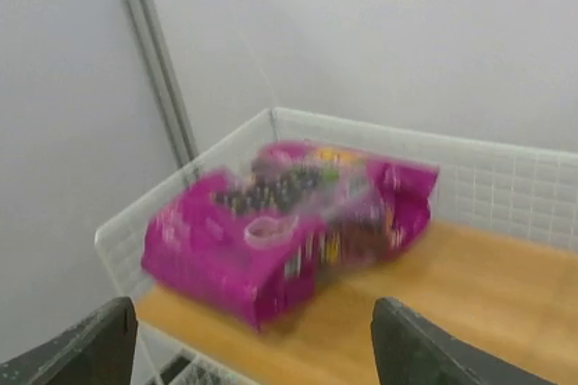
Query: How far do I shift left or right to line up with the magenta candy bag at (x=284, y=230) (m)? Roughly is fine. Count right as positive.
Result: 0.02
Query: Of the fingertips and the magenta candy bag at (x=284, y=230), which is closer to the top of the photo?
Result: the magenta candy bag at (x=284, y=230)
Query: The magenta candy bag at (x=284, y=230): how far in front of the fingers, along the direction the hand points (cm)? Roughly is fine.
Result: 14
